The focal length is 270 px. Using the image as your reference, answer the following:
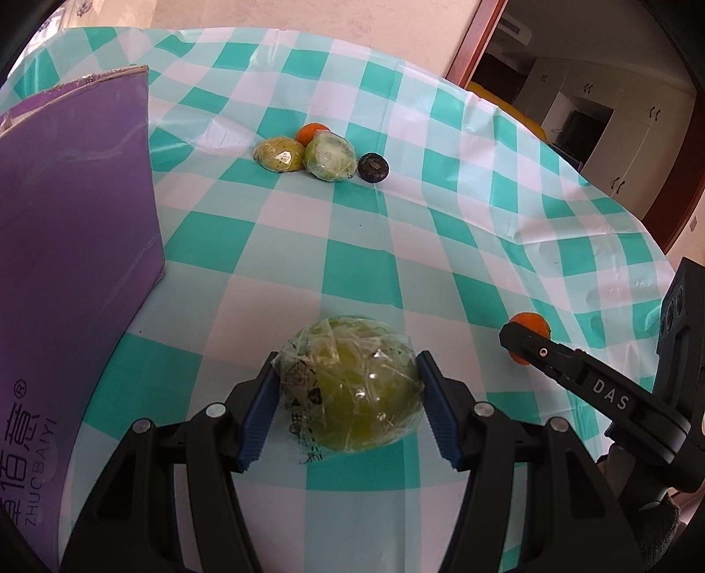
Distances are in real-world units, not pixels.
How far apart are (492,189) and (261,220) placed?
33.5 cm

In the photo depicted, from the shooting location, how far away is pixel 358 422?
84mm

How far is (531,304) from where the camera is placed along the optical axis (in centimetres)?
24.8

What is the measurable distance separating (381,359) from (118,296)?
123 millimetres

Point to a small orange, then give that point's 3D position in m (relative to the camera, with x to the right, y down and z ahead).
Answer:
(310,132), at (-0.046, -0.179, 0.267)

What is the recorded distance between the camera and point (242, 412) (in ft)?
0.235

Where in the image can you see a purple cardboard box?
[66,264]

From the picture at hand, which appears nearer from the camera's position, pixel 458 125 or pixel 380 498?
pixel 380 498

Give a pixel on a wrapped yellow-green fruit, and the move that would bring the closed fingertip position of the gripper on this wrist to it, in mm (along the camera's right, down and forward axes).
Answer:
[278,154], offset (-75, -175, 118)

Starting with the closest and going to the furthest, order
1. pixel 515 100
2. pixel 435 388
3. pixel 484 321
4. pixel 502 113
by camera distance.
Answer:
pixel 435 388, pixel 484 321, pixel 502 113, pixel 515 100

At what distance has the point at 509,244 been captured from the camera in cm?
33.0

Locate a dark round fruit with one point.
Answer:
(373,167)

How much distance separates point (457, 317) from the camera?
0.194 m

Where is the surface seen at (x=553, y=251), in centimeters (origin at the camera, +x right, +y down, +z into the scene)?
(29.5, -5.6, 31.4)

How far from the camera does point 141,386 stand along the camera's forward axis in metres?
0.094

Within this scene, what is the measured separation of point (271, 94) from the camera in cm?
28.6

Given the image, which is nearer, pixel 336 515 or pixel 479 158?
pixel 336 515

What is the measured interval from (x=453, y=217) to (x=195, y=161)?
0.308 m

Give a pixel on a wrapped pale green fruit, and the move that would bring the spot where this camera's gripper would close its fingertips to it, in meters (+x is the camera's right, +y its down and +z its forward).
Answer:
(331, 157), offset (-0.020, -0.169, 0.120)

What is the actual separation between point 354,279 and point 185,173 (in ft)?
0.652

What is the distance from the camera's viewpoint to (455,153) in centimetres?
34.4

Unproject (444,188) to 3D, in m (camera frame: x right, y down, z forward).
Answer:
(0.128, -0.140, 0.342)
